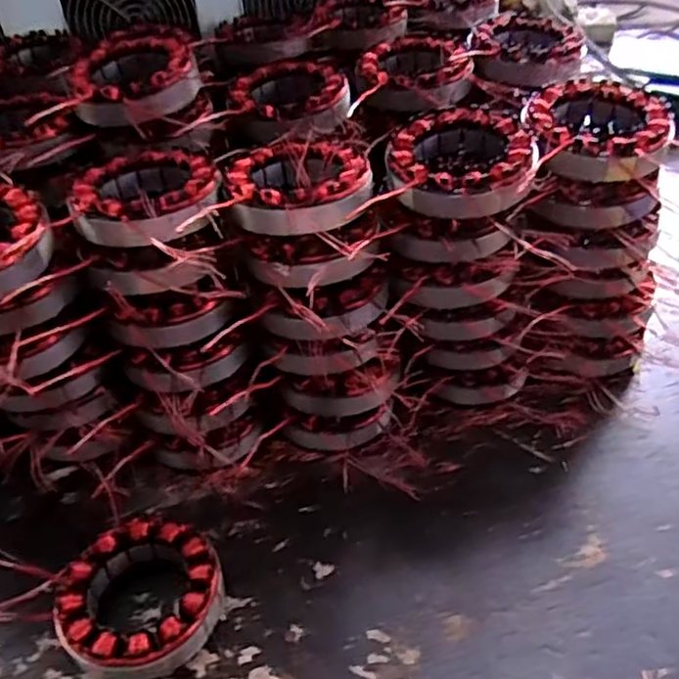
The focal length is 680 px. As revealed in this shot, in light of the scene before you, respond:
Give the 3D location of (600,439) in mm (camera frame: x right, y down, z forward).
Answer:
(181, 69, 468)

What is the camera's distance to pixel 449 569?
40.1 cm

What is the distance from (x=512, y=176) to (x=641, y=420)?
0.697 feet

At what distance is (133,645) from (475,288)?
10.82 inches

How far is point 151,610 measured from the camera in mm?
391

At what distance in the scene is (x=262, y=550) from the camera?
1.372ft

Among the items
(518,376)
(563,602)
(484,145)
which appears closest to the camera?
(563,602)

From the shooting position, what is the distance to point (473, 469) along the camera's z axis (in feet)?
1.495

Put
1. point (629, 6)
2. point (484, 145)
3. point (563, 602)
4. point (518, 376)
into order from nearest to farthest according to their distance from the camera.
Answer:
point (563, 602) < point (484, 145) < point (518, 376) < point (629, 6)

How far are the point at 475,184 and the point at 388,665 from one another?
0.264m

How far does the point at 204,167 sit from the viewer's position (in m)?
0.400

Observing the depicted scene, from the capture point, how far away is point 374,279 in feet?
1.375

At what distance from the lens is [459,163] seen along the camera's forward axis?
1.440 feet

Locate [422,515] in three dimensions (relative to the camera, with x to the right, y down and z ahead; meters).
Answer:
(0.053, 0.112, 0.430)

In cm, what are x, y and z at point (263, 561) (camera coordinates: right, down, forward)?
(-4.6, 13.5, 41.2)

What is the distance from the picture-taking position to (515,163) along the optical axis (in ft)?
1.251

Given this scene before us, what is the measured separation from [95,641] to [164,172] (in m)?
0.272

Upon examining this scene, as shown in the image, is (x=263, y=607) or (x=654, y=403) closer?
(x=263, y=607)

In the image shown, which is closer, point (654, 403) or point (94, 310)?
point (94, 310)

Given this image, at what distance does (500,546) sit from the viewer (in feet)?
1.351

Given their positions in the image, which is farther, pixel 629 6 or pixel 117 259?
pixel 629 6

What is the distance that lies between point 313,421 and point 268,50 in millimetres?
333

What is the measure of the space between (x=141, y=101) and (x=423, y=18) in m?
0.310
